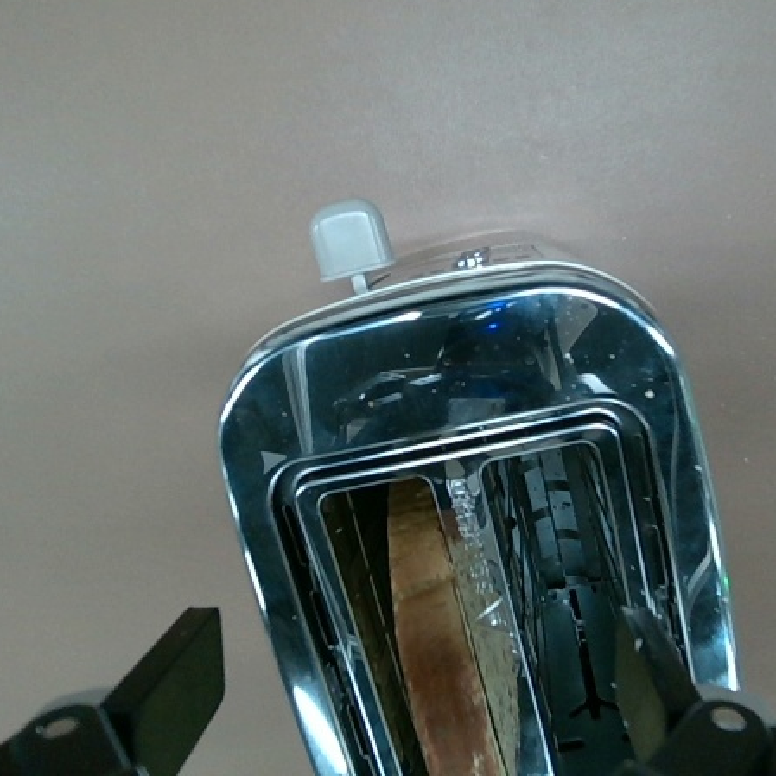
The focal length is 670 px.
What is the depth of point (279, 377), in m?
0.199
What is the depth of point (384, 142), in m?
0.360
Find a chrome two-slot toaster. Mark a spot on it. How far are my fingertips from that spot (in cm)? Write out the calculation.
Where the fingertips would meet: pixel (421, 621), depth: about 16.4 cm
Chrome two-slot toaster: pixel (467, 469), depth: about 20.4 cm
Ahead = object depth - fingertip depth = 20.4 - 16.4 = 4.0 cm
Right of the fingertips: about 1.1 cm
Down from the fingertips: about -3.2 cm
Distance = sqrt(ahead^2 + right^2 + down^2) = sqrt(4.0^2 + 1.1^2 + (-3.2)^2) = 5.2 cm
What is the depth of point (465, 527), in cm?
20.8
